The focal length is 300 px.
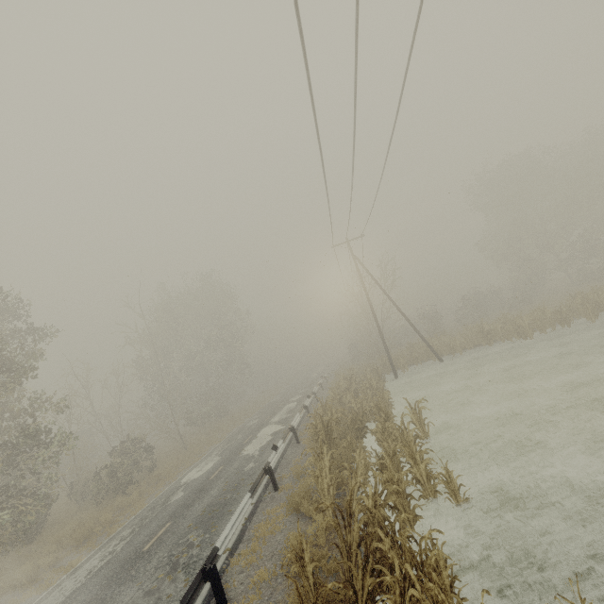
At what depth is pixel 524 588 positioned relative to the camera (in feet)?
17.1

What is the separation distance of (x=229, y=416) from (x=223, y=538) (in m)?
32.2

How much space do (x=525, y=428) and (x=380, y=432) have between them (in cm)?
481

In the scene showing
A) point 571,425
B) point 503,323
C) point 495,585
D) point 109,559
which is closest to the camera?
point 495,585

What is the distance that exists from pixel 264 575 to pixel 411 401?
1323cm

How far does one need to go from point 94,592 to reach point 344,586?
30.6ft

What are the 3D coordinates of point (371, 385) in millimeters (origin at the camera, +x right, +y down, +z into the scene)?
(4547, 5475, 19797)

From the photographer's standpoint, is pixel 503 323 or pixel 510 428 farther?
pixel 503 323

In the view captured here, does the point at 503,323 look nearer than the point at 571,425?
No

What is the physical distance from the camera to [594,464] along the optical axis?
7.47 metres

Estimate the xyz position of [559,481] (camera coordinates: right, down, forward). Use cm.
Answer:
(626, 438, 736)

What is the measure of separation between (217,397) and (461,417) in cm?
3257

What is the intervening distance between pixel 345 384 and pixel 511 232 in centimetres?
3130

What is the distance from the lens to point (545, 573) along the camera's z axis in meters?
5.32

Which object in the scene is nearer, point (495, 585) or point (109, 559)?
point (495, 585)

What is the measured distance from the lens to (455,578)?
5.05 metres

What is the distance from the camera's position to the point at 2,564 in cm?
1445

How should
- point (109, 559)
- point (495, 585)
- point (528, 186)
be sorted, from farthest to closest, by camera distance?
point (528, 186) > point (109, 559) > point (495, 585)

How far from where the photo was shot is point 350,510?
5891 mm

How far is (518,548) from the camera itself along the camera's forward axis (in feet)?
19.7

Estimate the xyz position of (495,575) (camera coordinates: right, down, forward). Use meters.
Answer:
(3.61, 5.09, 5.63)

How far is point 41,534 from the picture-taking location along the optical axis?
16.2m

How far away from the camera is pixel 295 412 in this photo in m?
24.1
